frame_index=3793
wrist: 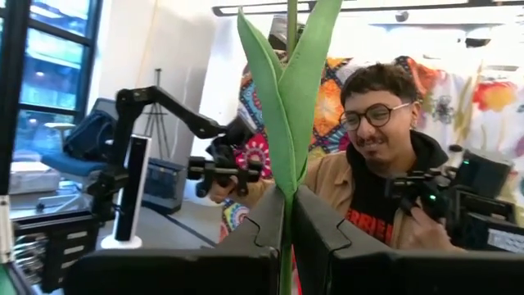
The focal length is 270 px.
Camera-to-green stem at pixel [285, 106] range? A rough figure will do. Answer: 0.1 m
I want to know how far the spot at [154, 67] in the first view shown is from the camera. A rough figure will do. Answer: 3.3 m
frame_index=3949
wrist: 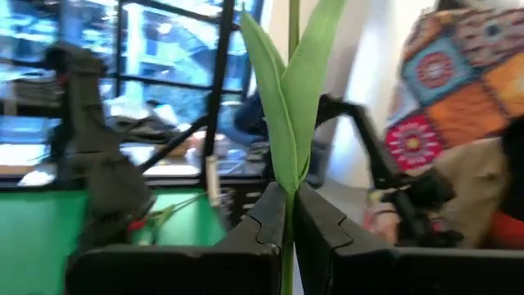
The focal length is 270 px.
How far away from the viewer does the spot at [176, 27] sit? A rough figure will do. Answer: 3.2 m
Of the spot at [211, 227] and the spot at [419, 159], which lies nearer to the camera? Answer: The spot at [211, 227]
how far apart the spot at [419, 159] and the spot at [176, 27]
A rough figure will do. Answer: 3.0 m
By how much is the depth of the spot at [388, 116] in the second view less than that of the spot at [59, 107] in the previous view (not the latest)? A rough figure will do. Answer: 1.2 m
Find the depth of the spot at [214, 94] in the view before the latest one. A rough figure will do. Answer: 3.5 m
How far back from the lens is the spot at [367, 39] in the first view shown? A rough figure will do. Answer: 3.3 m
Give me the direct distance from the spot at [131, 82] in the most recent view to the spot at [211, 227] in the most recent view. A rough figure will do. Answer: 3.1 m
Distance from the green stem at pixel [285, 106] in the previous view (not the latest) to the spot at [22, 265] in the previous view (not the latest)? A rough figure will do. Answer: 0.9 m
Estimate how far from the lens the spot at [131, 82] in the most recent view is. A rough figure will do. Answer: 3.2 m
